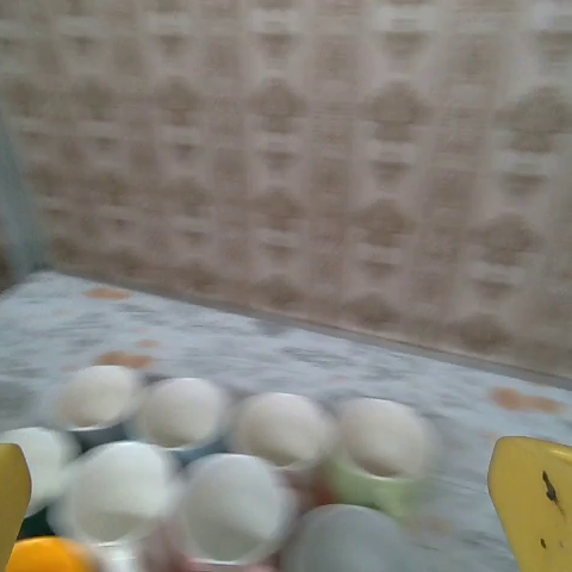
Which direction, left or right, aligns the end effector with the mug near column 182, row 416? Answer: Left
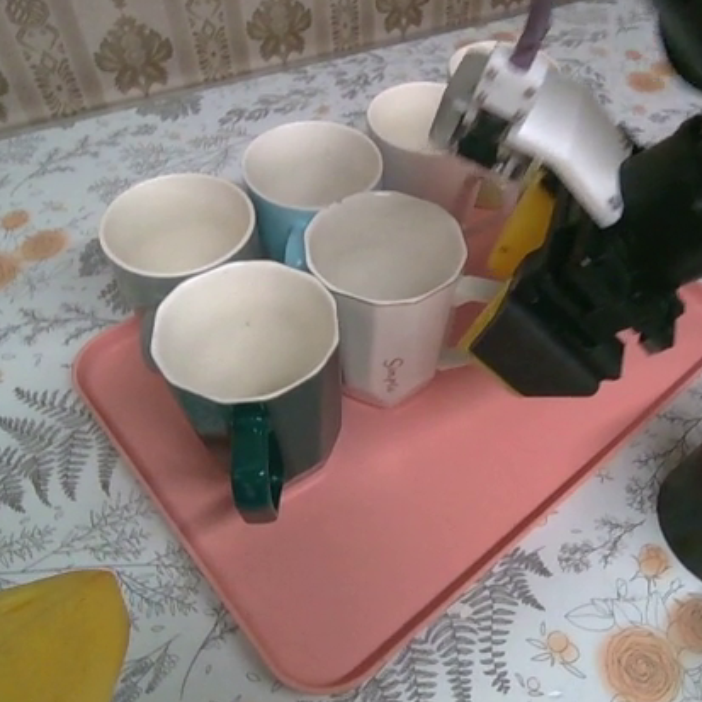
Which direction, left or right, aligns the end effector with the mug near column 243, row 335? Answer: Left
